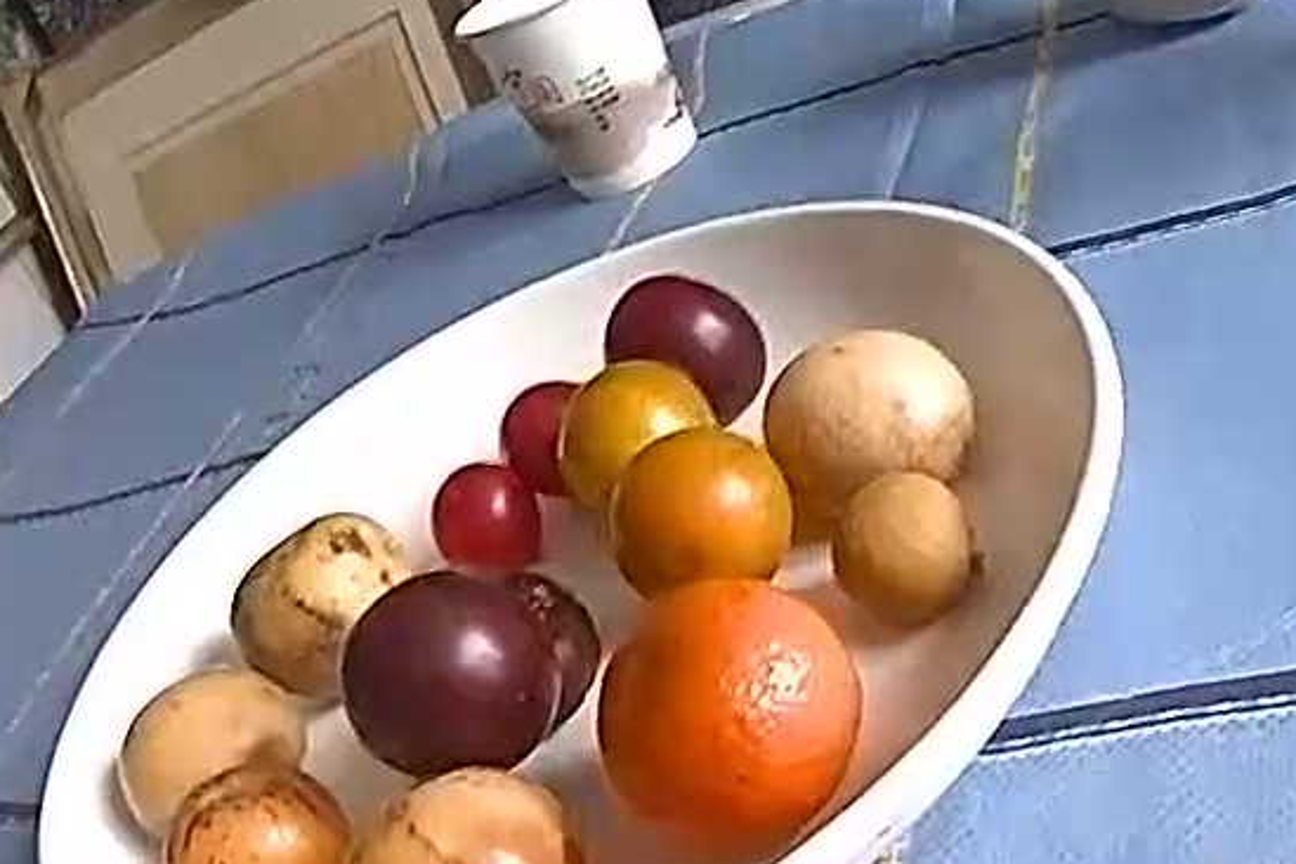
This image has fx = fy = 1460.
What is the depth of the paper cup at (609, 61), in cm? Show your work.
True span ≈ 5.9 cm
Endpoints: (524, 117), (657, 31)
Span in the image = √((657 - 524)² + (117 - 31)²) = 158 px
Distance from the camera = focal length · true span / span in the image = 1460 · 5.9 / 158 = 54.5 cm
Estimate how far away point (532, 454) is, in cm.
35.2
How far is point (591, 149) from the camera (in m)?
0.542
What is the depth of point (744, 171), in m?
0.512
